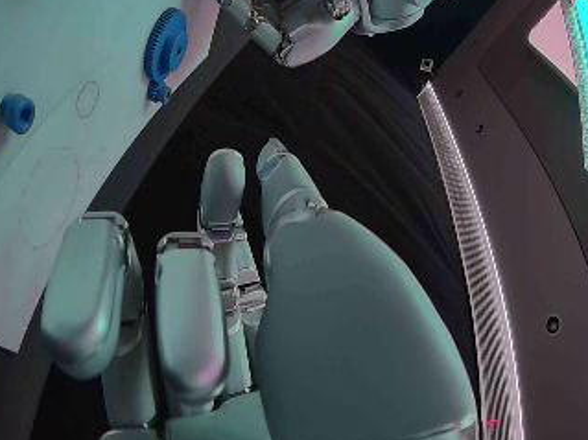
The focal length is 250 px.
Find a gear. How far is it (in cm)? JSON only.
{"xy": [166, 43], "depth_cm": 18.8}
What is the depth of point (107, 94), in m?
0.153
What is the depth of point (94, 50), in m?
0.114
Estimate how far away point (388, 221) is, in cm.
115.1
